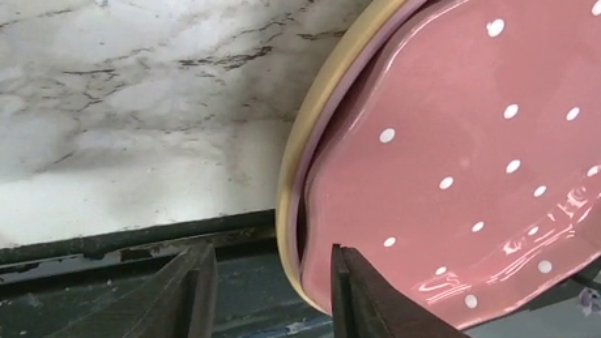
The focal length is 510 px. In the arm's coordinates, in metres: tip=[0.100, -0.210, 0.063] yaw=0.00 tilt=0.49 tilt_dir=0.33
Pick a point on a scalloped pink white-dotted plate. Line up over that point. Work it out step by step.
Scalloped pink white-dotted plate: at (533, 107)
Going straight down, the gripper lands at: (210, 157)
Offset right in the picture ≈ 0.119 m
Offset up in the picture ≈ 0.007 m
Picture right, in the arm's axes = (cos(yaw), sin(yaw)) = (cos(0.00), sin(0.00)) = (1.000, 0.000)
Picture up, in the arm's axes = (-sin(yaw), cos(yaw)) = (0.000, 1.000)
Move = offset right · picture right + offset up · picture up = 0.119 · (1.000, 0.000) + 0.007 · (0.000, 1.000) = (0.119, 0.007) m
Goal = tip + move = (0.100, -0.210) + (0.119, 0.007) = (0.219, -0.203) m
Length of the move = √(0.119² + 0.007²) = 0.119 m
Lined up before the move (within 0.02 m)? 0.119 ≥ 0.02, so no
